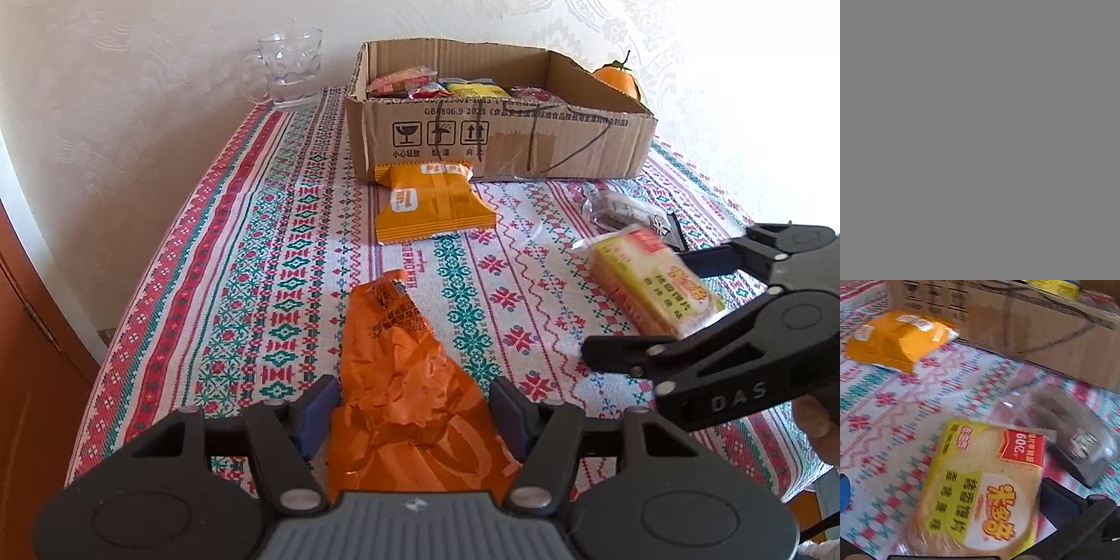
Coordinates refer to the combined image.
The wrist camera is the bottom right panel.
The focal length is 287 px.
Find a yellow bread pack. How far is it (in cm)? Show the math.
Pixel: (980, 494)
Opposite edges: (923, 485), (1039, 496)
Span in pixels = √((1039 - 923)² + (496 - 485)²) = 117 px
True span ≈ 5.7 cm
Depth = focal length × true span / span in pixels = 287 × 5.7 / 117 = 14.0 cm
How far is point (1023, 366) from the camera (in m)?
0.237
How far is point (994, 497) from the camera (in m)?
0.128
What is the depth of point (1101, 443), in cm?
16.1
